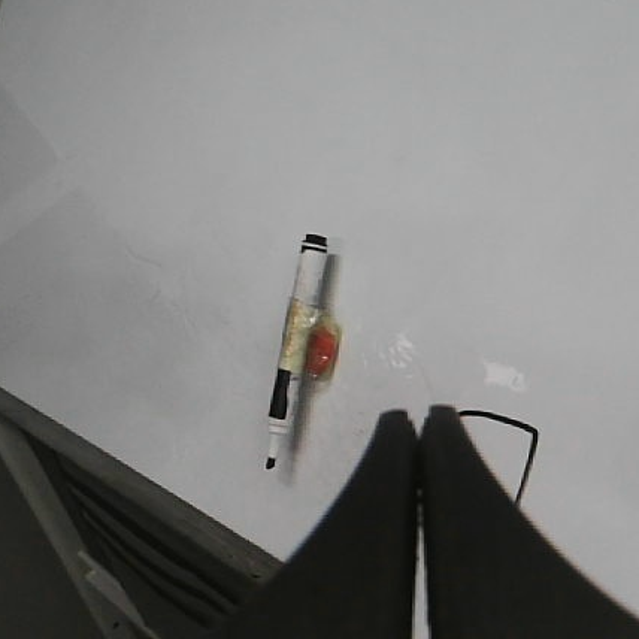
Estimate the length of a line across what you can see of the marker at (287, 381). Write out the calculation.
Real size ≈ 13.6 cm
Edge pixels: (269, 468), (319, 236)
Size in the image = √((319 − 269)² + (468 − 236)²) = 237 px
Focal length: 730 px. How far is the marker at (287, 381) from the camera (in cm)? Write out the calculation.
Depth = focal length × real size ÷ size in the image = 730 × 13.6 ÷ 237 = 41.9 cm
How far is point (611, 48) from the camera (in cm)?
35.0
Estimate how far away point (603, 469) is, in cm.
31.9
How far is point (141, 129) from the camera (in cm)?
59.6
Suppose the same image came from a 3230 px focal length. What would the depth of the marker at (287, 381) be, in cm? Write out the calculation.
Depth = focal length × real size ÷ size in the image = 3230 × 13.6 ÷ 237 = 185.4 cm
